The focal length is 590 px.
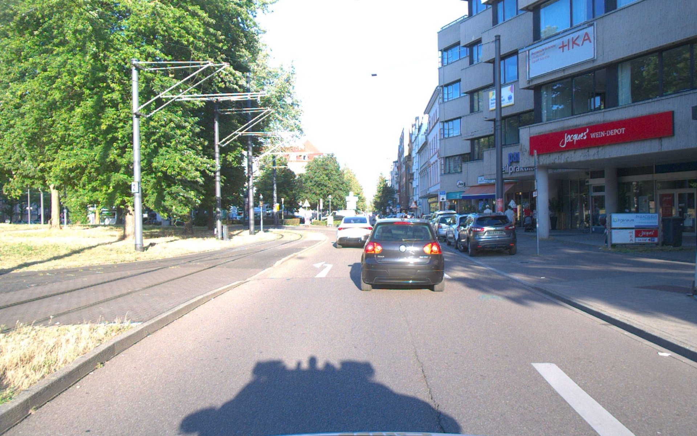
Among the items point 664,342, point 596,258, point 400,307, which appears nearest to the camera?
point 664,342

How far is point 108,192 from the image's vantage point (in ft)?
87.3

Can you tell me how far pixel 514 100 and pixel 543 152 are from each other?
33.3 ft

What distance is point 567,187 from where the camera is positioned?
42551mm

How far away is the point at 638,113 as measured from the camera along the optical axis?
78.8ft

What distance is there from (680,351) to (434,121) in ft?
239

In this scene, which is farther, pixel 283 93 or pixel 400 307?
pixel 283 93

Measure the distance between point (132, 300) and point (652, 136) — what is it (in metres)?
20.8

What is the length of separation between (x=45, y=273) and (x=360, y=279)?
9073 millimetres

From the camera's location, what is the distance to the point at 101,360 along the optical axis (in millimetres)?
6074

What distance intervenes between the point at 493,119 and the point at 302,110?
97.5 feet

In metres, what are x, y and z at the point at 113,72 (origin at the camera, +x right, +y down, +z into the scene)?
(-9.68, -5.41, 23.54)

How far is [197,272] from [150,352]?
31.6ft

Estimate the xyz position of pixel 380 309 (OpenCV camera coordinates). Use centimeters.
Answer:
(45, 154, 996)

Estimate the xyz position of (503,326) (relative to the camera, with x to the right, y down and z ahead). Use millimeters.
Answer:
(2139, 1526, 8407)

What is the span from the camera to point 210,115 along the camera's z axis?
3875cm

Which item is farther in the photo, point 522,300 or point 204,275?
point 204,275

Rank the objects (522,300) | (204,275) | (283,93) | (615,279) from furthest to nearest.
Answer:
1. (283,93)
2. (204,275)
3. (615,279)
4. (522,300)

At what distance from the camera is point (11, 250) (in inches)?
870

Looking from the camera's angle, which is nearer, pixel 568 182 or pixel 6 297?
pixel 6 297

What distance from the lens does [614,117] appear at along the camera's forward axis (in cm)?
2506

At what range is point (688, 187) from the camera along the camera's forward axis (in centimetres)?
2858

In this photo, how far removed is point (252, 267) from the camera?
17.8 m
